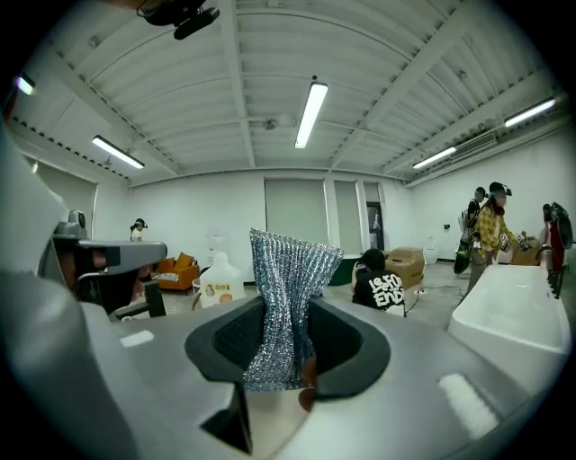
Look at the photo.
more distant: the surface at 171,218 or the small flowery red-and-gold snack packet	small flowery red-and-gold snack packet not found
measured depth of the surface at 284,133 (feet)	6.8
